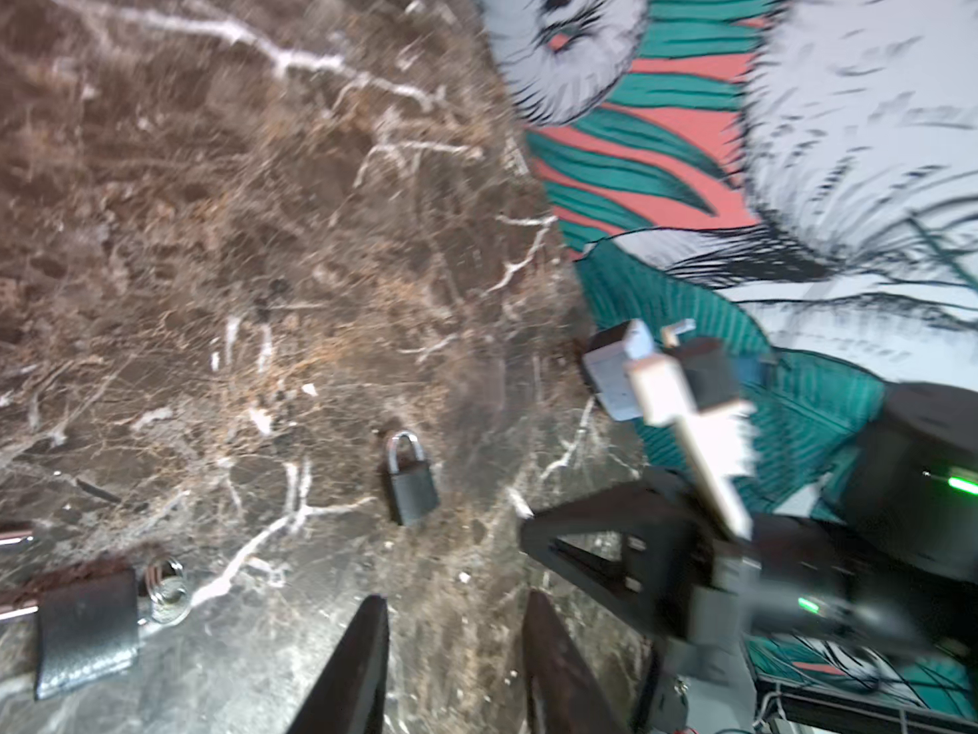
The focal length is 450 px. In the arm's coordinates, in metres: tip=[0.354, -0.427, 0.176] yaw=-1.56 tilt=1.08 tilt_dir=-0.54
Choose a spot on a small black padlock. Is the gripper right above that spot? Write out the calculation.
Small black padlock: at (411, 486)
Where the gripper would land: (200, 588)
Gap right in the image ~ 0.105 m
Gap up in the image ~ 0.048 m
Image right, in the arm's axes = (cos(yaw), sin(yaw)) = (cos(-1.56), sin(-1.56)) = (0.011, -1.000)
Image up, in the arm's axes = (-sin(yaw), cos(yaw)) = (1.000, 0.011)
Move = gap right * image right + gap up * image up = 0.105 * (0.011, -1.000) + 0.048 * (1.000, 0.011) = (0.049, -0.104) m
Goal = tip + move = (0.354, -0.427) + (0.049, -0.104) = (0.403, -0.531) m
Distance to move = sqrt(0.049**2 + (-0.104)**2) = 0.115 m
Lined up (within 0.02 m)? 0.115 >= 0.02, so no
